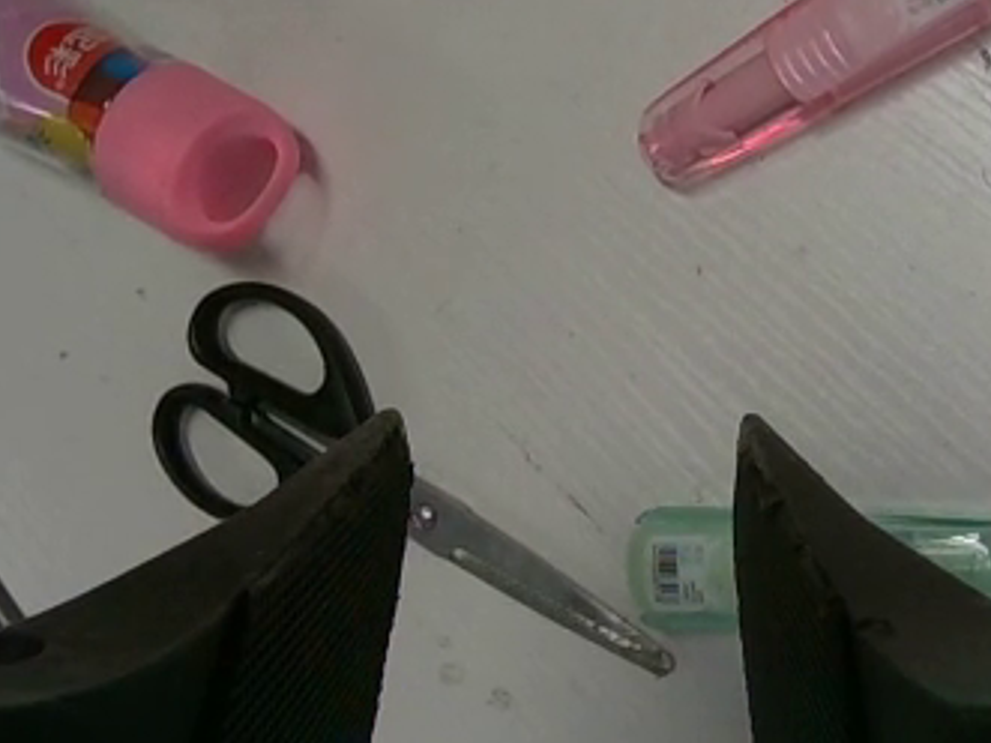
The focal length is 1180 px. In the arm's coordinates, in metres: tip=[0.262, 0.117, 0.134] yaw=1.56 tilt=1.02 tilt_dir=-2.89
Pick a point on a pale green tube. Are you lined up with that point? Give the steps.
Pale green tube: pixel (681, 549)
Going straight down, the gripper lands at: (797, 426)
Offset right in the picture ≈ -0.024 m
Offset up in the picture ≈ -0.027 m
Picture right, in the arm's axes = (cos(yaw), sin(yaw)) = (cos(1.56), sin(1.56)) = (0.011, 1.000)
Picture up, in the arm's axes = (-sin(yaw), cos(yaw)) = (-1.000, 0.011)
Move = offset right · picture right + offset up · picture up = -0.024 · (0.011, 1.000) + (-0.027) · (-1.000, 0.011) = (0.027, -0.024) m
Goal = tip + move = (0.262, 0.117) + (0.027, -0.024) = (0.289, 0.093) m
Distance to move = √(0.027² + (-0.024)²) = 0.036 m
Lined up (within 0.02 m)? 0.036 ≥ 0.02, so no
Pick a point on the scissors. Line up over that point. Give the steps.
Scissors: pixel (288, 426)
Going straight down, the gripper lands at: (797, 426)
Offset right in the picture ≈ -0.138 m
Offset up in the picture ≈ -0.002 m
Picture right, in the arm's axes = (cos(yaw), sin(yaw)) = (cos(1.56), sin(1.56)) = (0.011, 1.000)
Picture up, in the arm's axes = (-sin(yaw), cos(yaw)) = (-1.000, 0.011)
Move = offset right · picture right + offset up · picture up = -0.138 · (0.011, 1.000) + (-0.002) · (-1.000, 0.011) = (0.000, -0.138) m
Goal = tip + move = (0.262, 0.117) + (0.000, -0.138) = (0.262, -0.021) m
Distance to move = √(0.000² + (-0.138)²) = 0.138 m
Lined up to begin with (within 0.02 m)? 0.138 ≥ 0.02, so no
